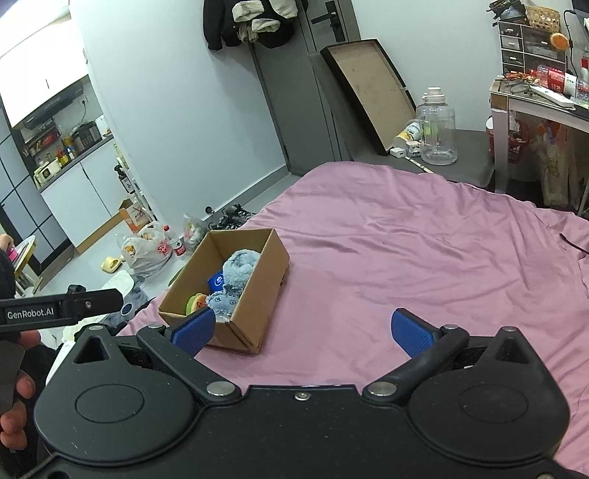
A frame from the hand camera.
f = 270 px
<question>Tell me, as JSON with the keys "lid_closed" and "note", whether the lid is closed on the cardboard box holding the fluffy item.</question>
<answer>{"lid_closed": false, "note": "The box has no closed lid; it is open at the top and its contents are visible."}</answer>
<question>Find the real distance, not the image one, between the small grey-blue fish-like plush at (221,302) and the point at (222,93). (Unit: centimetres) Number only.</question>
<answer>141.6</answer>
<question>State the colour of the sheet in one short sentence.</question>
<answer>The sheet is pink.</answer>
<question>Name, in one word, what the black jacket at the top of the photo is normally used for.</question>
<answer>Wearing</answer>
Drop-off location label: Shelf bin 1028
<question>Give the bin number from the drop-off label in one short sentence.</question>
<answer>The bin number is 1028.</answer>
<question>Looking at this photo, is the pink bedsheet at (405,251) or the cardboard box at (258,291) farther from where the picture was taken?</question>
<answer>pink bedsheet</answer>
